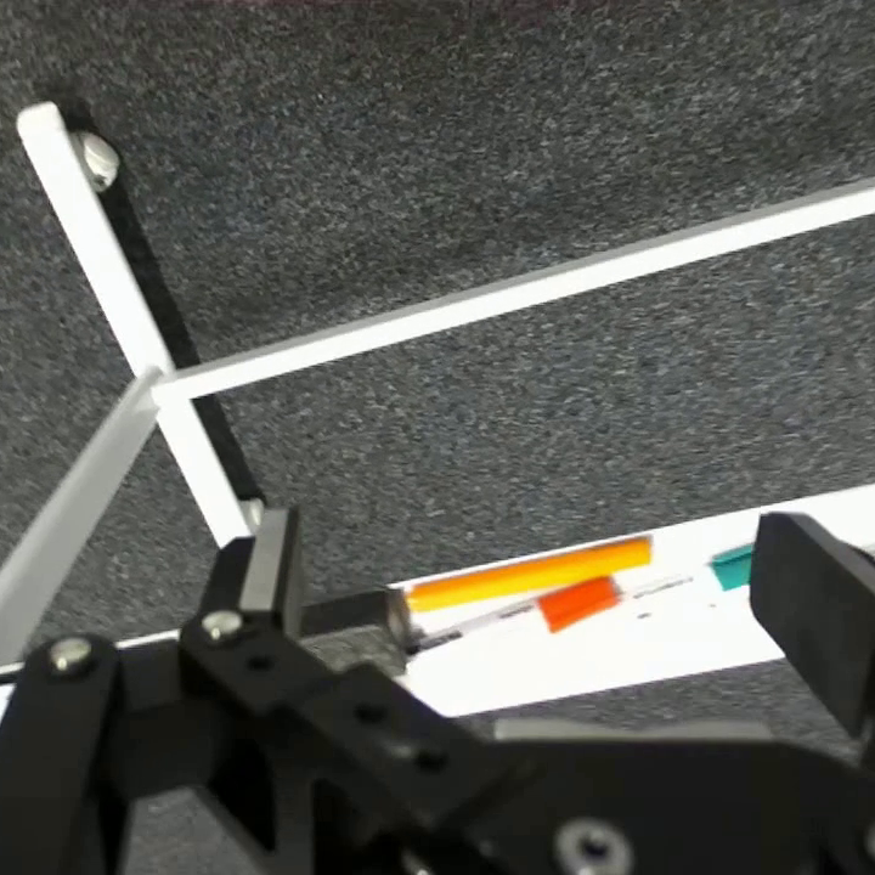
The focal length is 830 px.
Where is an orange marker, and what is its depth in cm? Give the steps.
Position in the image: (574, 566)
Opposite edges: (407, 602), (650, 551)
Size in the image = √((650 − 407)² + (602 − 551)²) = 248 px
Actual size ≈ 13.8 cm
Depth = focal length × actual size / size in the image = 830 × 13.8 / 248 = 46.2 cm
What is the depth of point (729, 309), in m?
1.206
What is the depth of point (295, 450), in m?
1.359
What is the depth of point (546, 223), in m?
1.162
